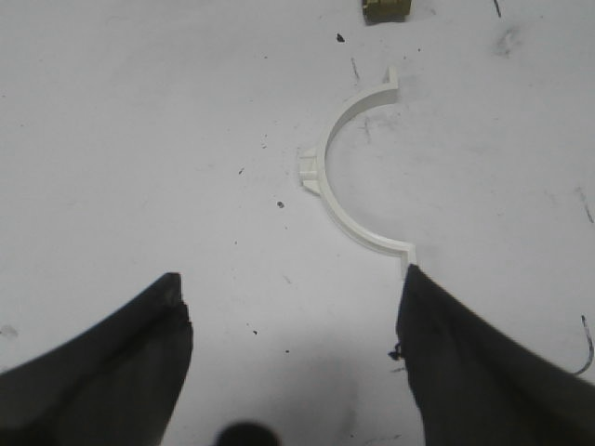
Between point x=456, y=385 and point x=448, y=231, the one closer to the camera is point x=456, y=385.
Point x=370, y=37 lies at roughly 14 in from the camera.
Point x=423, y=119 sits 13 in from the camera.
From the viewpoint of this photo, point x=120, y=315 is 4 in away.
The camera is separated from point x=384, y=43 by 14 in.
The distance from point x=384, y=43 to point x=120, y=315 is 13 in.
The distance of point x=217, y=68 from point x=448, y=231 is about 8 in.
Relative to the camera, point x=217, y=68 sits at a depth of 14 in.
